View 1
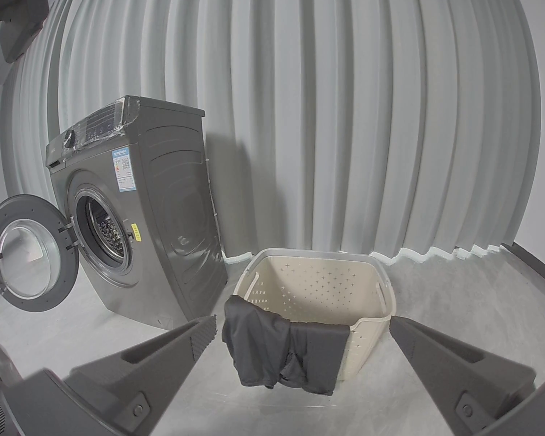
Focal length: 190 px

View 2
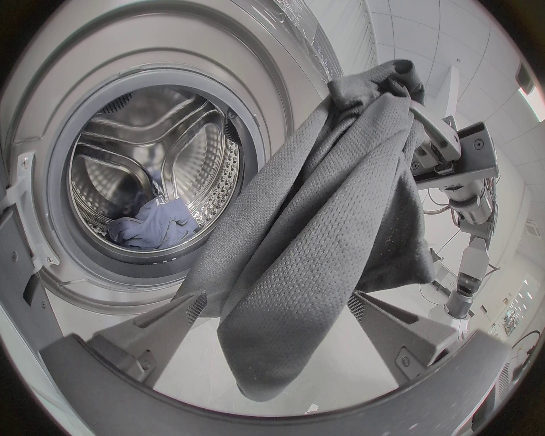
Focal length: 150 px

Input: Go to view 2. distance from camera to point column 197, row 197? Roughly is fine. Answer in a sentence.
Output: The depth at point column 197, row 197 is 52 cm.
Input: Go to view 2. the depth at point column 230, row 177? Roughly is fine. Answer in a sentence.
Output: The distance between the camera and point column 230, row 177 comes out to 49 cm.
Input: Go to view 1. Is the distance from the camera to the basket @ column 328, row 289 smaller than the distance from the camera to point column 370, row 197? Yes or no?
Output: yes
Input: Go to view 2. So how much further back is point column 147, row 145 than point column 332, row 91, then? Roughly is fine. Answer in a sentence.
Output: Measured from the camera, point column 147, row 145 sits behind point column 332, row 91 by 22 cm.
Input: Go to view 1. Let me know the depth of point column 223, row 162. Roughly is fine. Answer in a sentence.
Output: The distance between the camera and point column 223, row 162 comes out to 97 cm.
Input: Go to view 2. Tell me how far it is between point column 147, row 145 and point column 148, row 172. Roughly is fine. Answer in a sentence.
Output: The Euclidean distance from point column 147, row 145 to point column 148, row 172 measures 8 cm.
